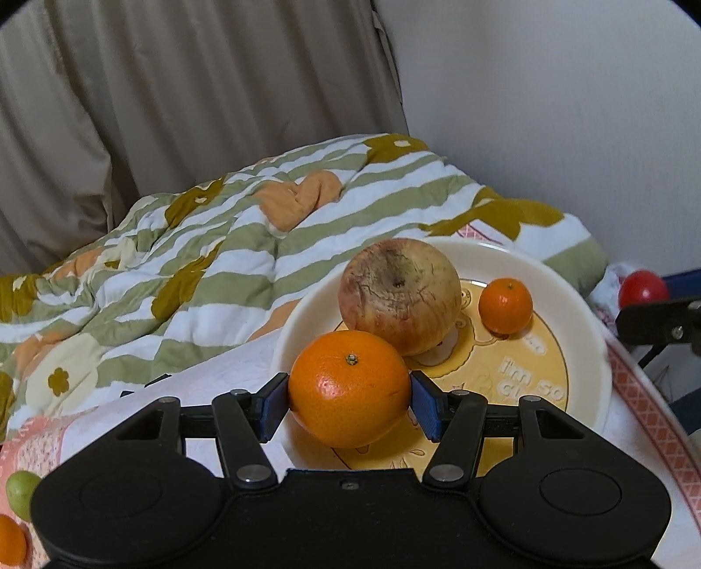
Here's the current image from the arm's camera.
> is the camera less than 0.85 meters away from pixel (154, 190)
no
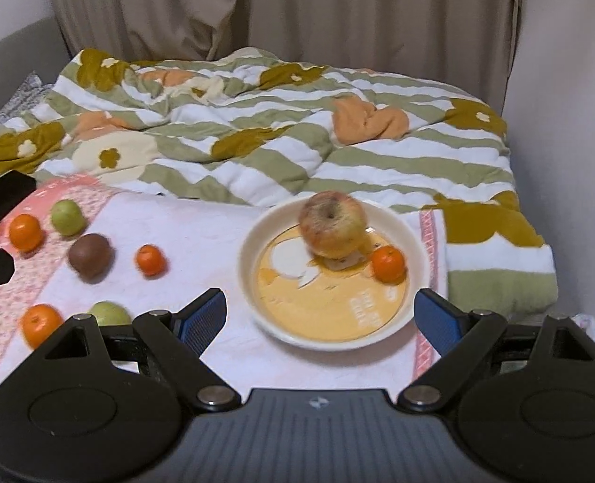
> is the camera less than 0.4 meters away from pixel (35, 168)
no
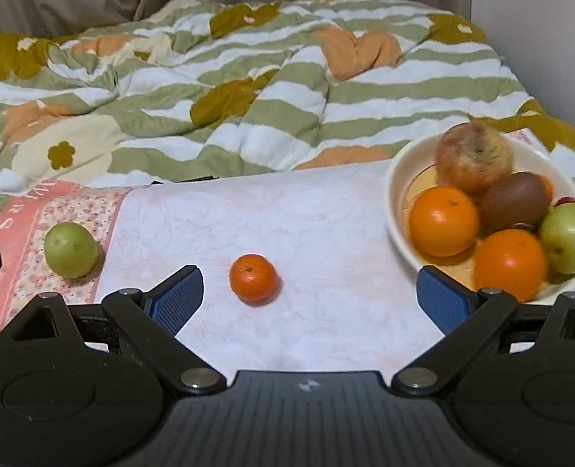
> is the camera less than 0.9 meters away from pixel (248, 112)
yes
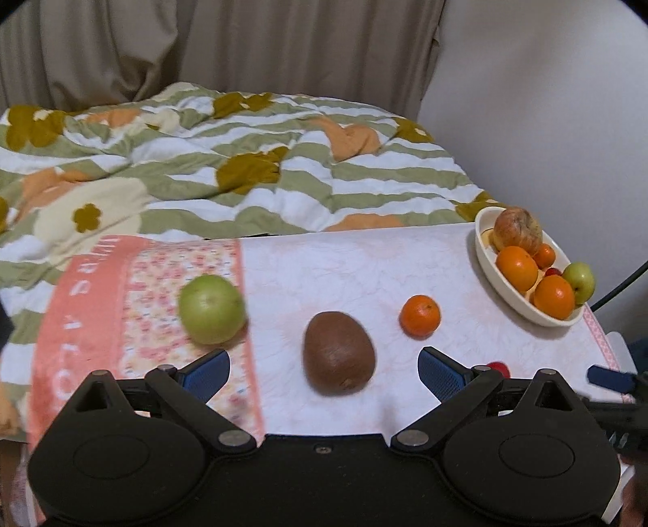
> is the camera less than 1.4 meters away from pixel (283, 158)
yes
